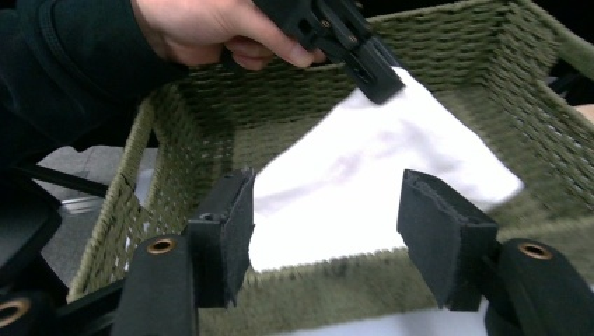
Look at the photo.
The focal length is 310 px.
- Does the camera see point (335, 24) from a shorter distance than point (135, 88)?
= yep
- depth from camera for the cloth at (371, 168)
In cm, please. Digits only.
= 22.4
- Would you say point (201, 163) or point (342, 14) is farther from the camera?
= point (201, 163)
- Tell me how far into the scene point (90, 256) sits, measured from the camera. In cm, please. Digits only.
= 17.3
- What's the depth of point (184, 90) in this frame? In cm, please. Digits only.
= 34.7
- Depth of point (198, 58) from the viewer? In cm, please. Digits only.
= 24.7
- Could you tell me how far apart point (198, 58) and the cloth at (371, 168) really are? In cm, please. Digits only.
= 16.4
